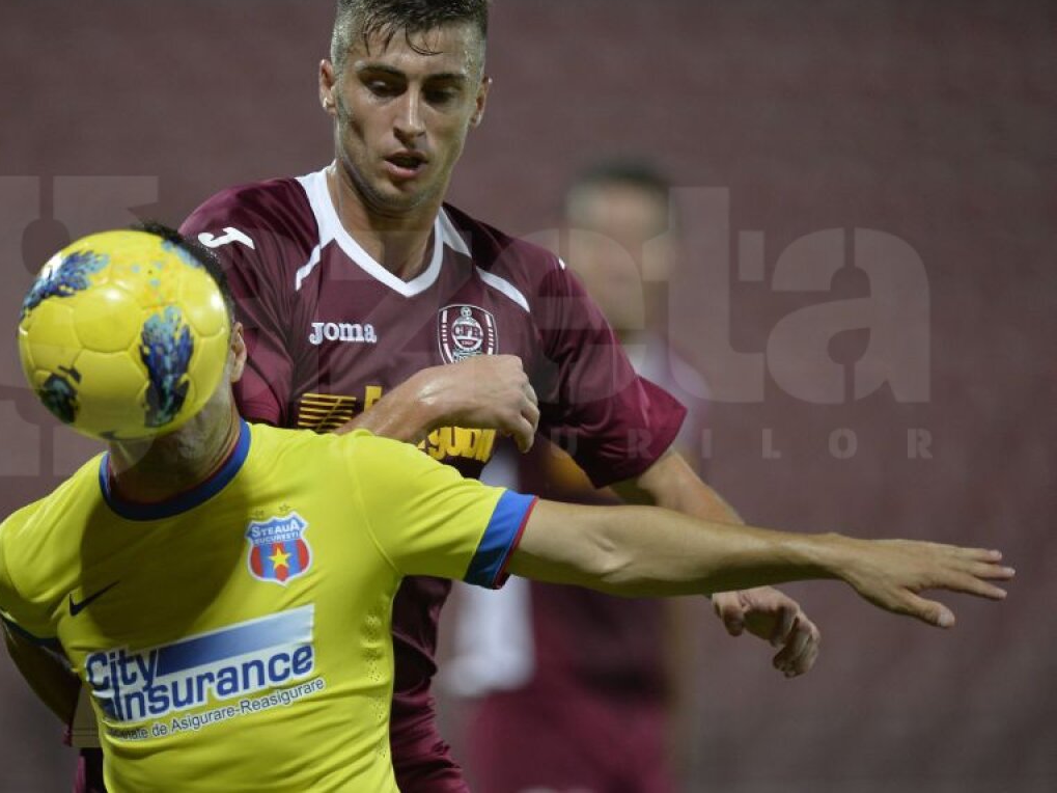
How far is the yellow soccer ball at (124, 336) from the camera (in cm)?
1378.7
